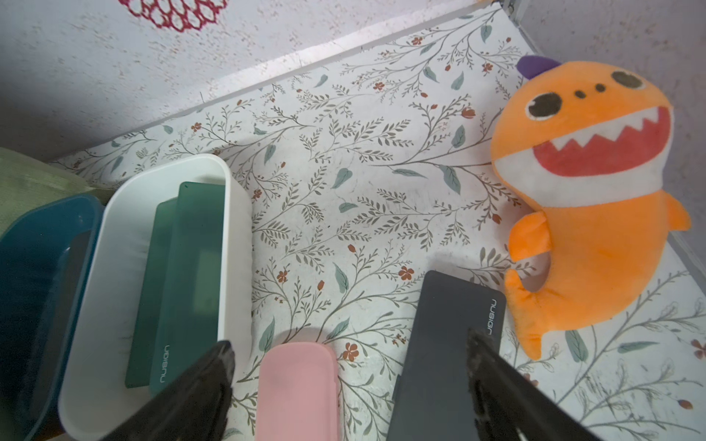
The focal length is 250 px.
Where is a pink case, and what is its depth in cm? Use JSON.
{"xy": [298, 403], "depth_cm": 23.3}
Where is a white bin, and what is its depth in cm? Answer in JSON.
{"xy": [96, 401], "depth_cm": 22.7}
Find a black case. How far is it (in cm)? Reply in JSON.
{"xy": [432, 414], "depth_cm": 19.8}
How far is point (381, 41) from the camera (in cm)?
40.1
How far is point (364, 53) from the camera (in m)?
0.386
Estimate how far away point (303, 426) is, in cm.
22.6
